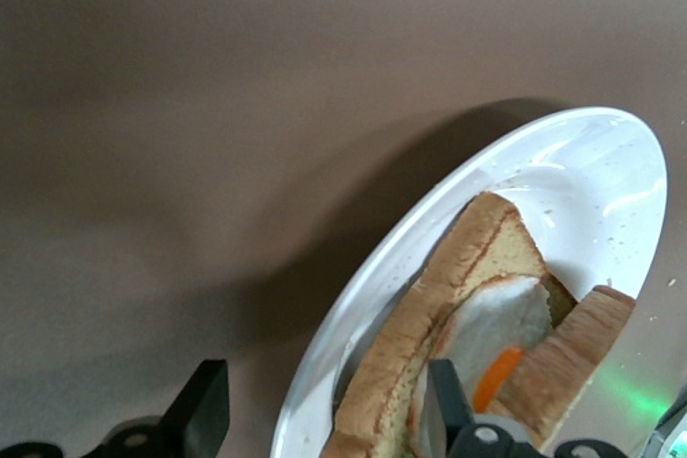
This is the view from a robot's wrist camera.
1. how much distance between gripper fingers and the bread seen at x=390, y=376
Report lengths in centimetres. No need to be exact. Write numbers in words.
four centimetres
